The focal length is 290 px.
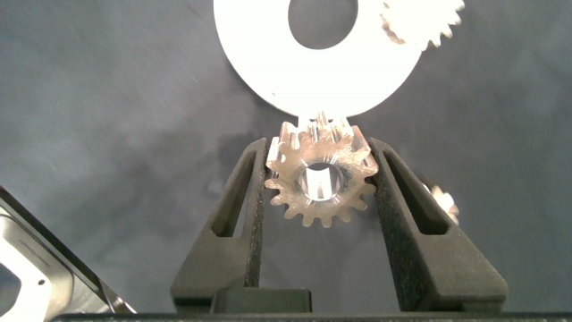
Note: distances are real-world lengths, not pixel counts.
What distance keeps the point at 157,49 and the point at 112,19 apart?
0.035 m

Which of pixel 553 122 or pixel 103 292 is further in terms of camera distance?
pixel 103 292

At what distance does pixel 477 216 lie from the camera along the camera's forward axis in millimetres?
237

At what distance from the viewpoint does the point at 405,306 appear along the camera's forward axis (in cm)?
8.0

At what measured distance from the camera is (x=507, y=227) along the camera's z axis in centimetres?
24.0

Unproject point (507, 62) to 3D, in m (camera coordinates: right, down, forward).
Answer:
(0.151, -0.069, 0.201)

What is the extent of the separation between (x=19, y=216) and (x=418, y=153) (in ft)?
1.315

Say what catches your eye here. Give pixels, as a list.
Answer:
- larger gear (317, 179)

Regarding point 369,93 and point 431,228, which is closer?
point 431,228

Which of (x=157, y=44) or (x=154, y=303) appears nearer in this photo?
(x=157, y=44)

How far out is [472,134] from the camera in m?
0.216

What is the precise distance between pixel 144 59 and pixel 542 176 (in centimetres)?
31.4

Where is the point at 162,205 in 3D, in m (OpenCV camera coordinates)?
(-0.105, 0.036, 0.239)

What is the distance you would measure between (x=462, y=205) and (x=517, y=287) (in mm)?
104

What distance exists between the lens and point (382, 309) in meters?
0.268

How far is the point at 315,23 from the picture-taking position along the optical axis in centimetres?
19.4

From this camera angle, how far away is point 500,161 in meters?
0.223

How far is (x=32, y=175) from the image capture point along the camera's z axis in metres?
0.232
